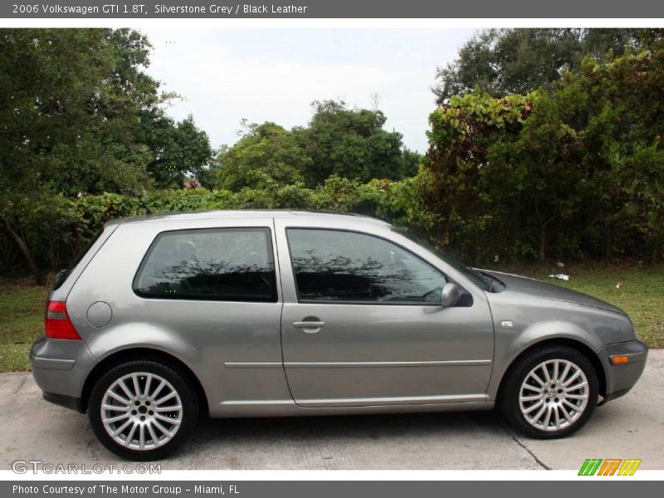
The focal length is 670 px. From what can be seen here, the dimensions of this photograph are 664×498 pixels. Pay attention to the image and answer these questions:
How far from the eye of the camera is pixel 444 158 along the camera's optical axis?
12.9 metres

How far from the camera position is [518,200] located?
13.3m

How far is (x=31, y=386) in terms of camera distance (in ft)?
18.7

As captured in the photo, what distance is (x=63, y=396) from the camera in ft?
14.0

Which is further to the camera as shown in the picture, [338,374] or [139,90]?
[139,90]

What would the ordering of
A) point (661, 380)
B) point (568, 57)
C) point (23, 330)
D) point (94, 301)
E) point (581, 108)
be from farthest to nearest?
1. point (568, 57)
2. point (581, 108)
3. point (23, 330)
4. point (661, 380)
5. point (94, 301)

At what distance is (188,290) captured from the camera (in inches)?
172

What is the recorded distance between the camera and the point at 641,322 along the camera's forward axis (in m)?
8.18

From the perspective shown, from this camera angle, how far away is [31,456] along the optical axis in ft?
14.3

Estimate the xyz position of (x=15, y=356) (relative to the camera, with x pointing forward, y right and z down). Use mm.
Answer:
(6777, -3219, 1093)

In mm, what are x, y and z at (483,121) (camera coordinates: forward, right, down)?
(12656, 2876, -2419)

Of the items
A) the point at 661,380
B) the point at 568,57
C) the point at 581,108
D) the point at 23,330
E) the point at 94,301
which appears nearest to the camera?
the point at 94,301

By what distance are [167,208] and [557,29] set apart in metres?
29.8

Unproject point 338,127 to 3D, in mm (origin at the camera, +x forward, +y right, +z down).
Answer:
(46906, 438, -8555)

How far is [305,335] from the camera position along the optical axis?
432 centimetres

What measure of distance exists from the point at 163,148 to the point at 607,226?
1085 inches

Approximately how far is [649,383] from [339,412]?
2.98 metres

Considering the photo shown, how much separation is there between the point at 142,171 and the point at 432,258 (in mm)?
8966

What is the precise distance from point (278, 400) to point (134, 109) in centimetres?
988

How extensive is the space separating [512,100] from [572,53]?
25.7 m

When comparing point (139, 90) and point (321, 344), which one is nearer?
point (321, 344)

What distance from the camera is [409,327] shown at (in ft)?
14.4

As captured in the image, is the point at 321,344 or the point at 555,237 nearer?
the point at 321,344
